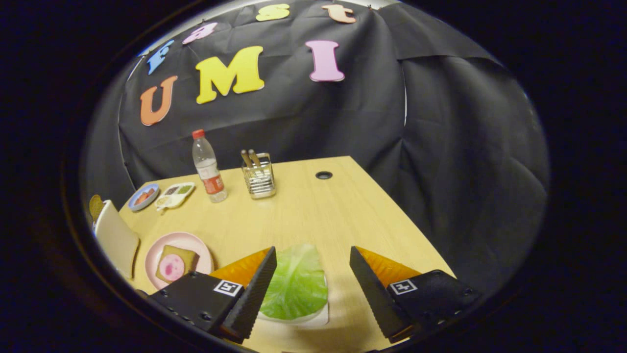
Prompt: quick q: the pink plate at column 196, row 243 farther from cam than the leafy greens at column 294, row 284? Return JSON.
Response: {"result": true}

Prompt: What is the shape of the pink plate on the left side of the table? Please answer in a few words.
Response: Round, like a disc

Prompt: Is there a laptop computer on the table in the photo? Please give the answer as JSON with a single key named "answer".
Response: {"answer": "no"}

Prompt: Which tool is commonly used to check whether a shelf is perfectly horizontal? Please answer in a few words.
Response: A spirit level

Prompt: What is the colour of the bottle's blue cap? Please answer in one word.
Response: Red

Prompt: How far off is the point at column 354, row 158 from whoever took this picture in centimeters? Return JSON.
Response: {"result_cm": 83.6}

